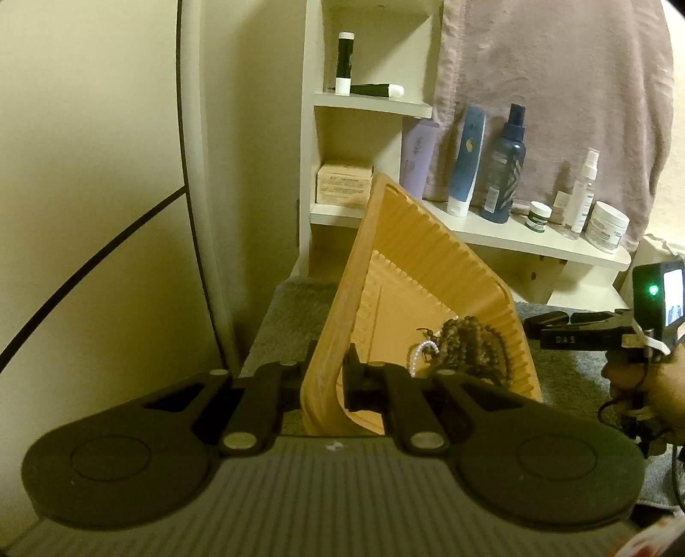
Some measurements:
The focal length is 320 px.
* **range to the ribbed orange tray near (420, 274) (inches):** 13.3
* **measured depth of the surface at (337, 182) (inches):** 13.9
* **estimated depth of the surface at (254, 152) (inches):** 16.5
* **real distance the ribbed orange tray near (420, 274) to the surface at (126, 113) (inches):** 14.2
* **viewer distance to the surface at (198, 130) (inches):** 14.1
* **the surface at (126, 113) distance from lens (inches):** 9.5
